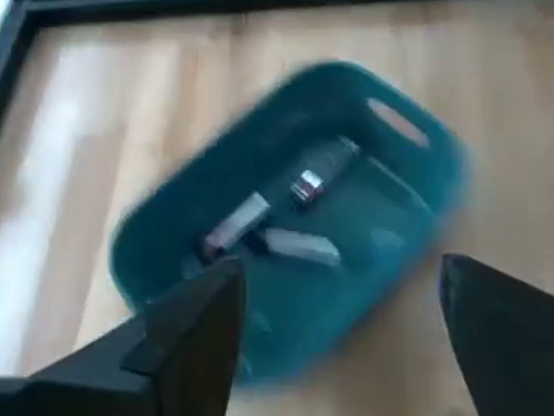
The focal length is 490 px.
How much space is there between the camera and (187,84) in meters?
0.324

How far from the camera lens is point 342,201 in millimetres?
266

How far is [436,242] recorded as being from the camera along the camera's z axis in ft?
0.808

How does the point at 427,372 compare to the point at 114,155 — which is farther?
the point at 114,155

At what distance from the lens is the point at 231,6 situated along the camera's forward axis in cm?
34.1

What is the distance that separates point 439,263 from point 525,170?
0.070 m

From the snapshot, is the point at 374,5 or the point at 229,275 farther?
the point at 374,5

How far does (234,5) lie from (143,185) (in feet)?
0.471

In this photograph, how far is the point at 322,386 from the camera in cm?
23.1

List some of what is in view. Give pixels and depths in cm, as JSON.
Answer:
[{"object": "teal bin", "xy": [302, 219], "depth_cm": 26.6}]

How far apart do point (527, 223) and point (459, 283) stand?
0.172 m

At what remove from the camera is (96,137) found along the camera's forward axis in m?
0.321

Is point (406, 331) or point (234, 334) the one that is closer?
point (234, 334)

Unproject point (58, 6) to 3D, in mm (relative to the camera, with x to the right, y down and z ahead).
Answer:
(-159, -147, 363)

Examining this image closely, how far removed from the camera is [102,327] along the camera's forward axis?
267 mm

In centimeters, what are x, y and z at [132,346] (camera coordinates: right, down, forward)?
(-1.9, 1.8, 6.6)

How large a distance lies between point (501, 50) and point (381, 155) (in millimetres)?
103

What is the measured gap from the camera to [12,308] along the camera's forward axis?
0.282 metres
